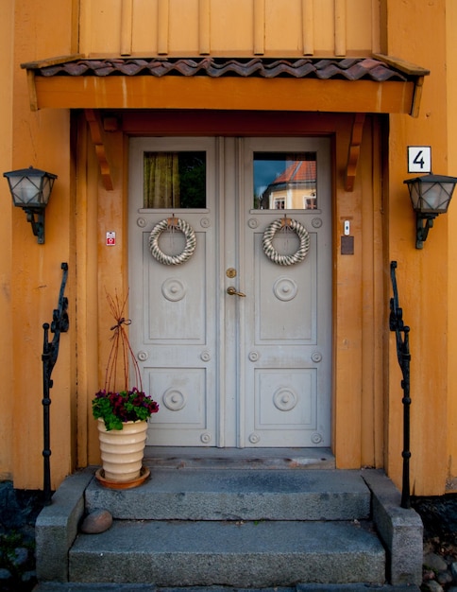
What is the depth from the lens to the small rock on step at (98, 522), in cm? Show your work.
Opposite edges: (81, 522), (112, 522)
Physical size across the line of sight ≈ 21.0 cm
Size in pixels = 112 − 81 = 31 px
Focal length ≈ 530 px
Distance = focal length × physical size / size in pixels = 530 × 21.0 / 31 = 359.0 cm
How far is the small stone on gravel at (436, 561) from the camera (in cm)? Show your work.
Opposite edges: (423, 558), (447, 566)
Physical size across the line of sight ≈ 17.4 cm
Size in pixels = √((447 − 423)² + (566 − 558)²) = 25 px
Distance = focal length × physical size / size in pixels = 530 × 17.4 / 25 = 368.9 cm
